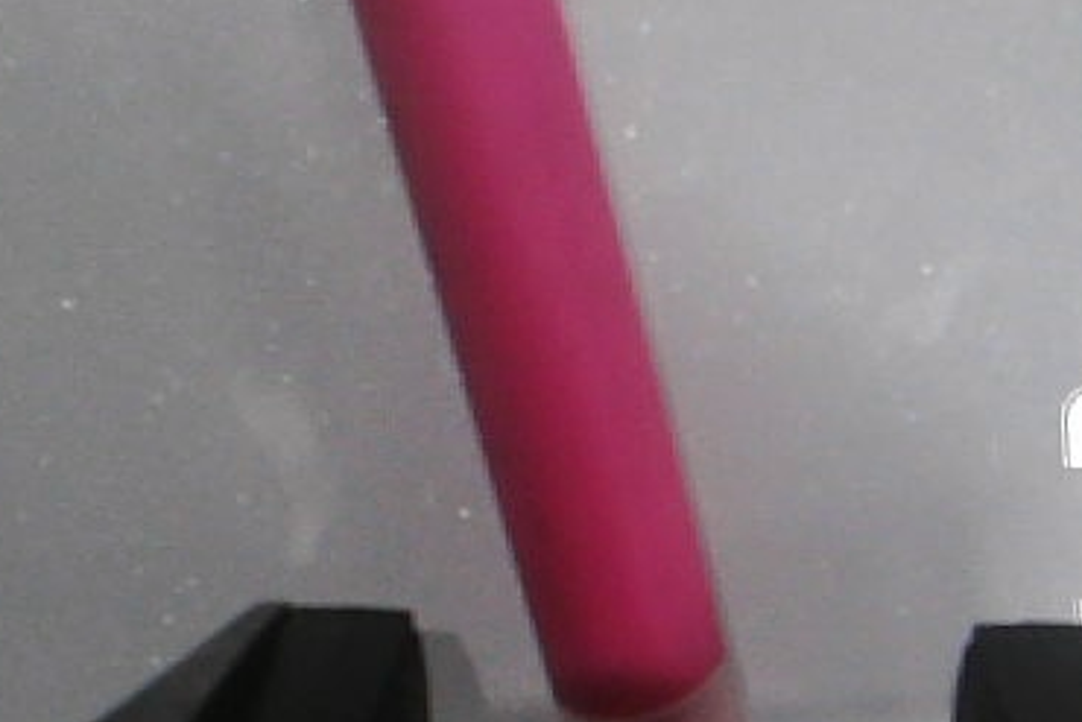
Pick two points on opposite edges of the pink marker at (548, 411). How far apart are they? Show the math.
True size ≈ 1.4 cm
Endpoints: (480, 431), (655, 382)
Size in pixels = √((655 - 480)² + (431 - 382)²) = 182 px
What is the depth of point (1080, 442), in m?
0.13
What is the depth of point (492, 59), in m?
0.10
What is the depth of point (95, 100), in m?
0.12
